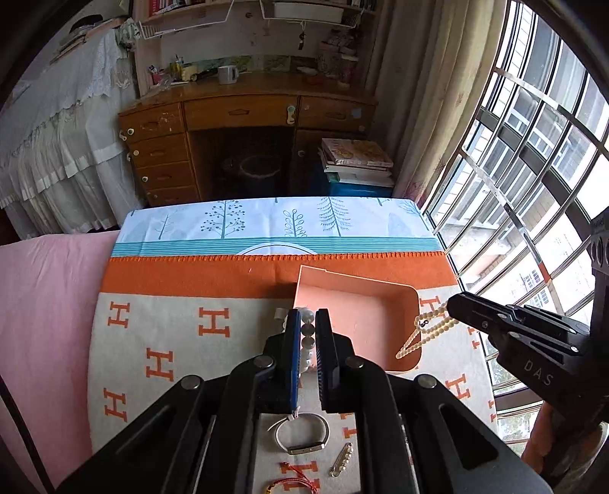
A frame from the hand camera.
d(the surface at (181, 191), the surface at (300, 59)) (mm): 1028
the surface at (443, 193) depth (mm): 882
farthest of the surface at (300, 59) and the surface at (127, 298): surface at (300, 59)
